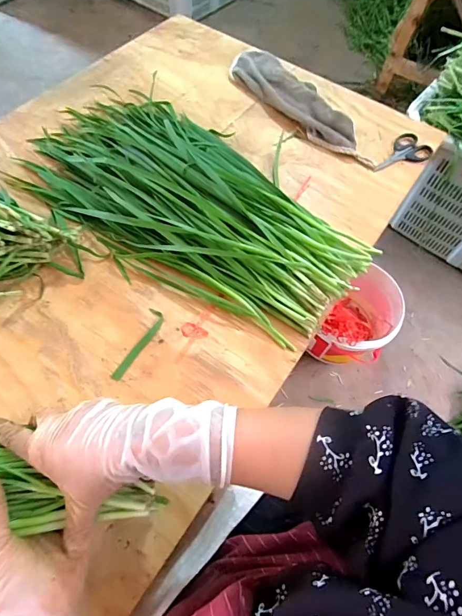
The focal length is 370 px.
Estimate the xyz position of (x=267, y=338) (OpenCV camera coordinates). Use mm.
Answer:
(44, 37, 453)

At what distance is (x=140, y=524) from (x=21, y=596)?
0.118 metres

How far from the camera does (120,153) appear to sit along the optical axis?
542 millimetres

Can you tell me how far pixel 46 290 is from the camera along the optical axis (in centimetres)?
47.0

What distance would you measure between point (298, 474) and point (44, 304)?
0.366 metres

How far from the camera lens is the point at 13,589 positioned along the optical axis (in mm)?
255

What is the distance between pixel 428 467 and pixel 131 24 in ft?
7.747

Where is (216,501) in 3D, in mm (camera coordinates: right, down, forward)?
(-16, 202, 390)

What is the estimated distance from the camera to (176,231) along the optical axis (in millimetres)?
486

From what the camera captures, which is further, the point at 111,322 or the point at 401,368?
the point at 401,368

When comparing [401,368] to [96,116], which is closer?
[96,116]

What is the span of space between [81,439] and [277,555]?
0.202 metres

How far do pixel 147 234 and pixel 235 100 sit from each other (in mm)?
347

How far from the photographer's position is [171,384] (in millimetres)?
420

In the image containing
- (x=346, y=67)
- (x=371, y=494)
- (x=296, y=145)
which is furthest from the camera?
(x=346, y=67)

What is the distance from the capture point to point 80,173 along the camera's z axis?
1.798 ft

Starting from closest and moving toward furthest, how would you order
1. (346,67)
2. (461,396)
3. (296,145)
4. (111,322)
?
(111,322)
(296,145)
(461,396)
(346,67)

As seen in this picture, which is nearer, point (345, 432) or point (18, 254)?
point (345, 432)

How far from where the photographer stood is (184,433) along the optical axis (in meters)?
0.252

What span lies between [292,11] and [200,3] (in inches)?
22.93

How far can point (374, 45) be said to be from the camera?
5.884 ft

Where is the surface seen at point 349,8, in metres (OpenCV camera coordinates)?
(0.630, -1.588, 1.993)

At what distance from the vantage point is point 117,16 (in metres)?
1.922
